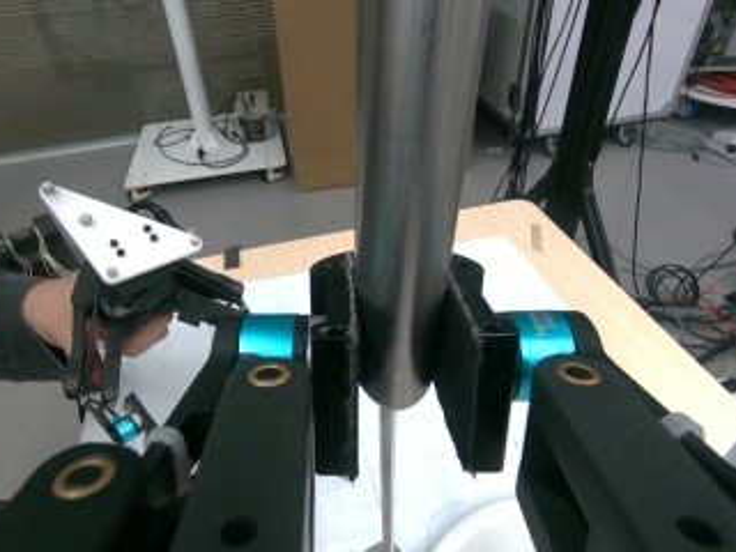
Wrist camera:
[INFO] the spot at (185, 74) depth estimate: 78.3 in.
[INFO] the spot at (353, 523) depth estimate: 15.0 in.
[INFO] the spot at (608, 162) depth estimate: 87.1 in.
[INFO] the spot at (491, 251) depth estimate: 25.2 in.
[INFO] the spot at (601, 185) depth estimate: 81.6 in.
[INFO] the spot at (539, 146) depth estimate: 87.0 in.
